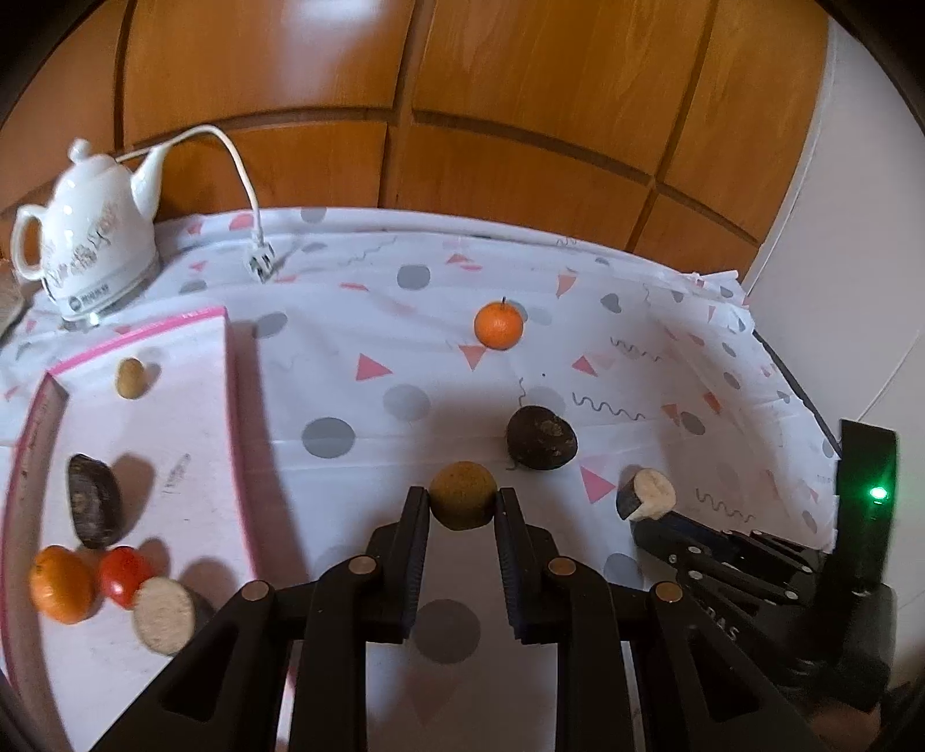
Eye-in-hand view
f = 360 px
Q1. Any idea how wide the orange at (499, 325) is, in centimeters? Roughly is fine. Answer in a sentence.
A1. The estimated width of the orange at (499, 325) is 4 centimeters.

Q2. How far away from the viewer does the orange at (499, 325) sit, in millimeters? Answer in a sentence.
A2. The distance from the camera to the orange at (499, 325) is 271 millimeters.

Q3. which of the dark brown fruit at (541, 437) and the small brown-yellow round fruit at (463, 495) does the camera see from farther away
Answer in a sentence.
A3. Looking at the dark brown fruit at (541, 437) and the small brown-yellow round fruit at (463, 495), the one further back is the dark brown fruit.

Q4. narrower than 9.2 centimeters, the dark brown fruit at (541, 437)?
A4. Yes.

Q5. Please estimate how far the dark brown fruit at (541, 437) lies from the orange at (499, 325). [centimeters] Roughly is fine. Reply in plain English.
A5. Straight-line distance, the dark brown fruit at (541, 437) to the orange at (499, 325): 11 centimeters.

